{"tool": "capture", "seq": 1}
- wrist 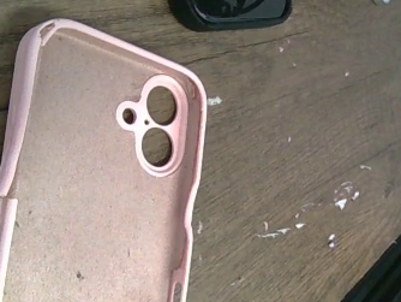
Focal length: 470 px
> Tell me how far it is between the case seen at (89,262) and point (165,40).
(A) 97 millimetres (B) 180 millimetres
(A)
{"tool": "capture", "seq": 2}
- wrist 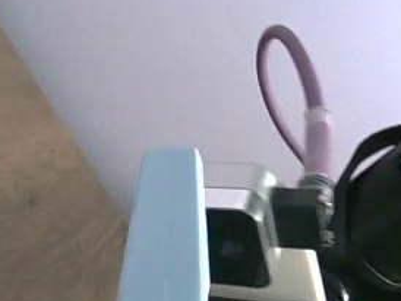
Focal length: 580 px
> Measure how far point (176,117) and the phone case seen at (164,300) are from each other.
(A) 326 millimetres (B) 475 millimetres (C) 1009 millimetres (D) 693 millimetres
(D)
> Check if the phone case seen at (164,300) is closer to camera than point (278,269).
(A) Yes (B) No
(A)
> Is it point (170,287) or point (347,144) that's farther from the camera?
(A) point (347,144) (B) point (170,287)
(A)
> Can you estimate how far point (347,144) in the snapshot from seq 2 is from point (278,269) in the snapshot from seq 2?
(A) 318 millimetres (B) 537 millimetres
(B)
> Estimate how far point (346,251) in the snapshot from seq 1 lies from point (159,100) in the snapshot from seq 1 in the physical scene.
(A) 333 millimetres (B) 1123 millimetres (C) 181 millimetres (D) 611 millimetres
(C)
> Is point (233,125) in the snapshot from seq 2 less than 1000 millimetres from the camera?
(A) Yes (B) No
(A)
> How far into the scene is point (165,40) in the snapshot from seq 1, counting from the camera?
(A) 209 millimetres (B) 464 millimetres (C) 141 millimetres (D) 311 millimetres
(A)
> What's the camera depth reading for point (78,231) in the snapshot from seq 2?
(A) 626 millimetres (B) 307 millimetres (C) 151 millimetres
(A)
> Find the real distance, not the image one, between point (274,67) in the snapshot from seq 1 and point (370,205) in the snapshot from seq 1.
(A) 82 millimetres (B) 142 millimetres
(B)
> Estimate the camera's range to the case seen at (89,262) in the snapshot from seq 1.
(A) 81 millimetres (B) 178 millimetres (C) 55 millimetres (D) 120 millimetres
(B)
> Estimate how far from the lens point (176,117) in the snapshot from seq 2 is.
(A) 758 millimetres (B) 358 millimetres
(A)
